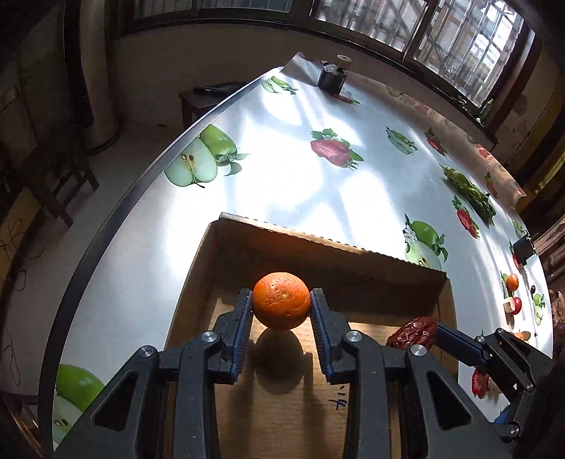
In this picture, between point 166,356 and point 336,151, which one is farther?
point 336,151

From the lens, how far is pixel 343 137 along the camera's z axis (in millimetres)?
292

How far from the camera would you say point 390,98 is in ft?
1.37

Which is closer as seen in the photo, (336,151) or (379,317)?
(379,317)

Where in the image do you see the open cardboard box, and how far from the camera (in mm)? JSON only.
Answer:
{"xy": [353, 267], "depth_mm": 158}

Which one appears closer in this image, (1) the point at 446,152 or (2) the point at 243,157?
(2) the point at 243,157

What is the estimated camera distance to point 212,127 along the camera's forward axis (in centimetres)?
20.2

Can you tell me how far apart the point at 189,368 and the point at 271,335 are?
0.09 m

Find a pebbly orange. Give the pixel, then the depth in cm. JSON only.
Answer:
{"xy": [280, 299], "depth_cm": 10.5}

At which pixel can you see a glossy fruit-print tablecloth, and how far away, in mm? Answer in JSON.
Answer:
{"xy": [290, 183], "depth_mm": 216}

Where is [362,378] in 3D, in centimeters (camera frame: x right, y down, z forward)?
(2.5, 4.4, 5.4)

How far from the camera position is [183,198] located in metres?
0.17

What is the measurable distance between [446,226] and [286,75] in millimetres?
425

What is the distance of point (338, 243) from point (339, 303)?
0.05 meters

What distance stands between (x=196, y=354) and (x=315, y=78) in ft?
1.79

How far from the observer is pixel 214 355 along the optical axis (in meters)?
0.07

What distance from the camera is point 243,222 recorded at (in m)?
0.14

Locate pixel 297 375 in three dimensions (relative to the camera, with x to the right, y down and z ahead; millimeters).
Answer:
(10, 92, 124)

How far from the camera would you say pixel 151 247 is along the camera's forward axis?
13.8 cm

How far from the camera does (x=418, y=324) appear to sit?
0.11 metres
